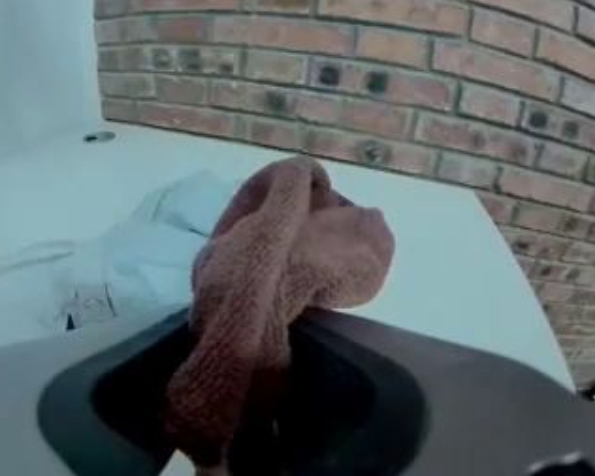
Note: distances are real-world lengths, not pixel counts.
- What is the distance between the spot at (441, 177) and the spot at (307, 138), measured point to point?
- About 25.6 cm
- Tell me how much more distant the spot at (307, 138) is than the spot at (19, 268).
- About 28.9 cm
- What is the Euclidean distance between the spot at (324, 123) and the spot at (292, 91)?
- About 8.0 cm
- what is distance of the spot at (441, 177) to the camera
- About 50.5 cm
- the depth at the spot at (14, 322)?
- About 16.8 cm
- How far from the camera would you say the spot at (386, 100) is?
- About 43.8 cm
